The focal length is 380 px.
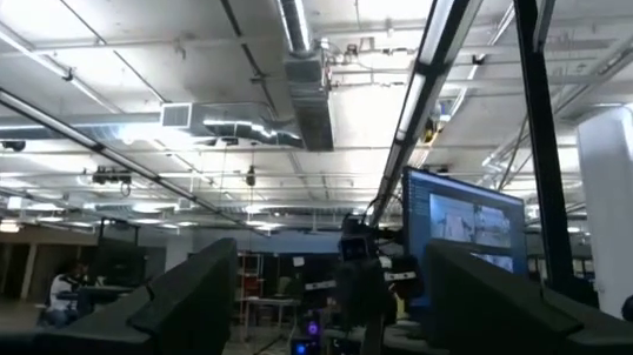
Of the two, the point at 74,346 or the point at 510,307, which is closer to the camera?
the point at 74,346

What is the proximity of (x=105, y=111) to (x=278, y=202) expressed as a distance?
2.172m

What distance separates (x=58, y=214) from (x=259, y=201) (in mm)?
2460

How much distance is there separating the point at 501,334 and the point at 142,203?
505.1 centimetres

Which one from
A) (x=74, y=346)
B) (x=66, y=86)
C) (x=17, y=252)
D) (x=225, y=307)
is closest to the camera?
(x=74, y=346)

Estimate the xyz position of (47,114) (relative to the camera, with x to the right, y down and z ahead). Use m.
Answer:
(-2.353, -0.552, 3.205)

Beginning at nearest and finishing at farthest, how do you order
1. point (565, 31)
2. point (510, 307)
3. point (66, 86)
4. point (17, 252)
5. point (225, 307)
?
point (510, 307)
point (225, 307)
point (565, 31)
point (66, 86)
point (17, 252)

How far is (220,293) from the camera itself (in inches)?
3.42

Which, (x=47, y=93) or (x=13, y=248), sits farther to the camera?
(x=13, y=248)

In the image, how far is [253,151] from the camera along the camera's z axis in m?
4.463

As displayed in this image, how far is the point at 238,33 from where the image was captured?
2.748 meters

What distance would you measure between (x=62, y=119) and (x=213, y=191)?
185.5 centimetres

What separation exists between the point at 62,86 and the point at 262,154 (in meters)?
2.107

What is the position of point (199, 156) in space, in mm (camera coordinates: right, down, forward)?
(-1402, -245, 4495)

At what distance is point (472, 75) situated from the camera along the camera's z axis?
318.2 centimetres

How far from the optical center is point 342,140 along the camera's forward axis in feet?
13.367

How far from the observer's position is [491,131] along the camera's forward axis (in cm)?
388.4

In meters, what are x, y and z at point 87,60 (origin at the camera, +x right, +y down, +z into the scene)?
(-1.843, -0.943, 2.980)

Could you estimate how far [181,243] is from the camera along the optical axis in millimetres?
4448

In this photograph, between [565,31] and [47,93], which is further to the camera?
[47,93]

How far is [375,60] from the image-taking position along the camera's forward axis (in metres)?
2.969

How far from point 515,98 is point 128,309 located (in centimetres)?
383.9

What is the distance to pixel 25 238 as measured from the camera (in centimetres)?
435.5
